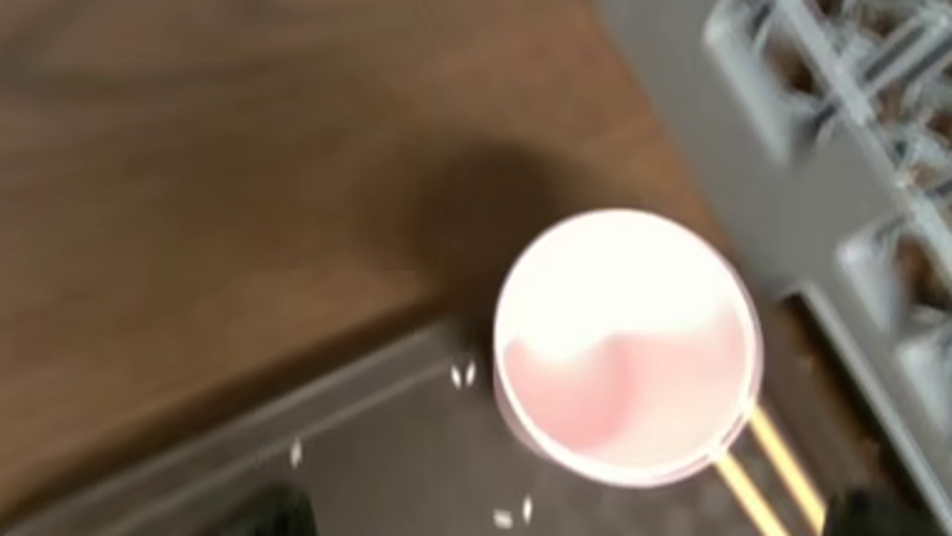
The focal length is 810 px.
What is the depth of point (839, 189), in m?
0.271
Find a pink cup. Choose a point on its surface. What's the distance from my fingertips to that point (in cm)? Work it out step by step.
Where the fingertips would meet: at (570, 527), depth ≈ 9.5 cm
Pink cup: at (630, 353), depth ≈ 28.5 cm
Forward = object depth - fingertip depth = 28.5 - 9.5 = 19.0 cm
Right of the fingertips ≈ 1.9 cm
Down from the fingertips ≈ 0.6 cm
Straight-line distance = sqrt(forward^2 + right^2 + down^2) = sqrt(19.0^2 + 1.9^2 + 0.6^2) = 19.1 cm
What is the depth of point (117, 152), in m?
0.298
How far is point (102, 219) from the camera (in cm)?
28.9
